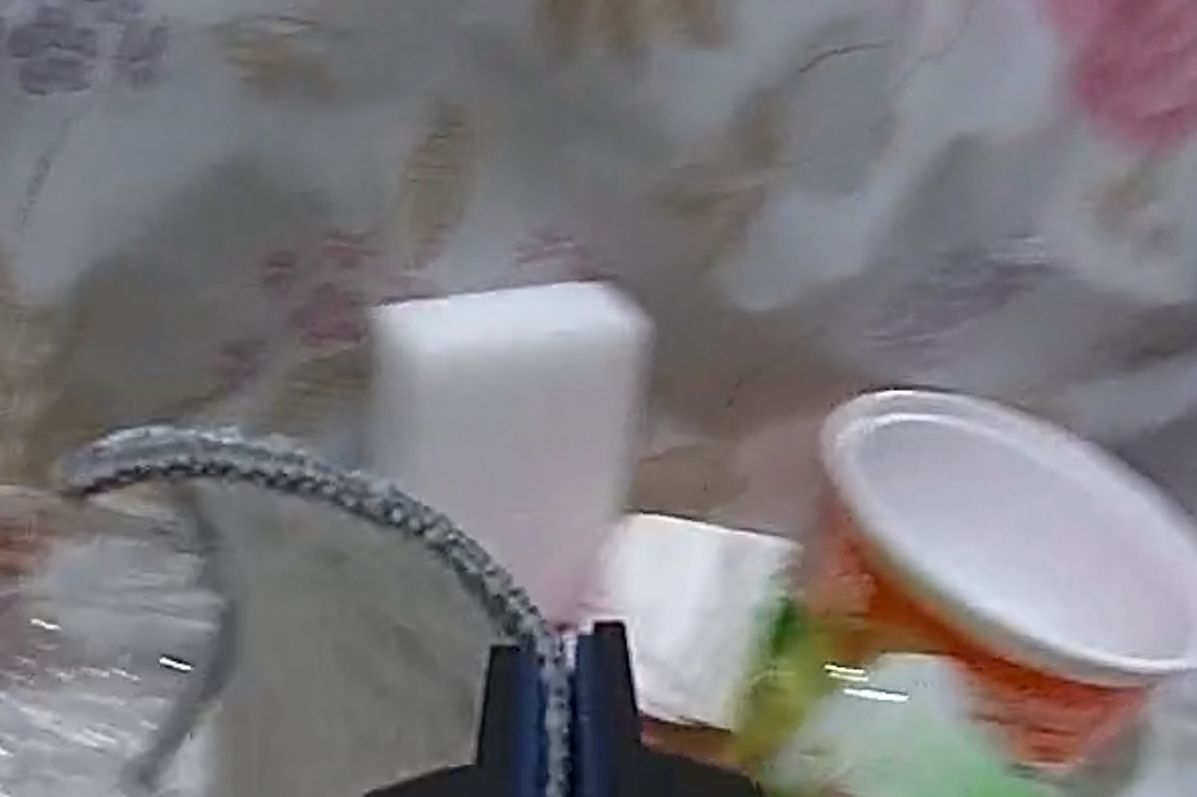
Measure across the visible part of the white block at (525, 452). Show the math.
Physical span ≈ 7.4 cm
Endpoints: (371, 452), (633, 452)
Span in pixels = 633 - 371 = 262 px
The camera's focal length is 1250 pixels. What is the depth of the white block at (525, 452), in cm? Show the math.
Depth = focal length * physical span / span in pixels = 1250 * 7.4 / 262 = 35.3 cm
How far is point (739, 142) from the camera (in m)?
0.346
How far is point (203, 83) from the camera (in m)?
0.281
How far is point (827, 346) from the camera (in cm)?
39.7
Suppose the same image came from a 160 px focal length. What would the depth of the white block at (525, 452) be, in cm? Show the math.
Depth = focal length * physical span / span in pixels = 160 * 7.4 / 262 = 4.5 cm
